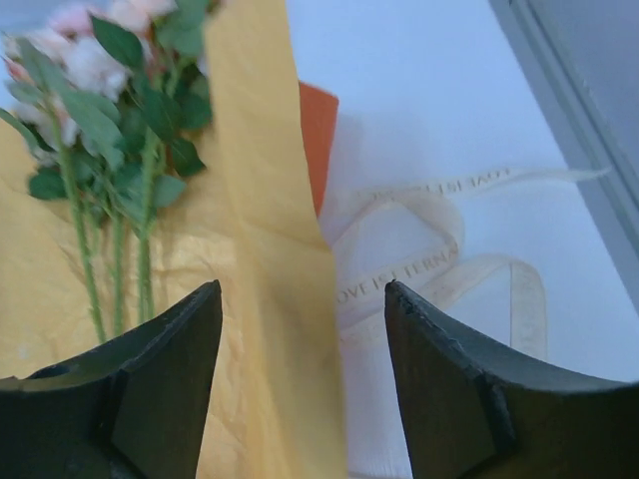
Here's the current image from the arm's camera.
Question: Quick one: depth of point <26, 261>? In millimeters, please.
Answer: Its depth is about 349 mm.

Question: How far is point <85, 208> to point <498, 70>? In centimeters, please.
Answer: Estimated: 39.4 cm.

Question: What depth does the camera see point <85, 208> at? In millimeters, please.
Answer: Roughly 355 mm.

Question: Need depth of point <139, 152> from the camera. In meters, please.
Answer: 0.332 m.

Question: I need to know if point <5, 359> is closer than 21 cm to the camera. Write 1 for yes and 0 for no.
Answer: 0

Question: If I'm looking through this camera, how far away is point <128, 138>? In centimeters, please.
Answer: 32.6 cm, roughly.

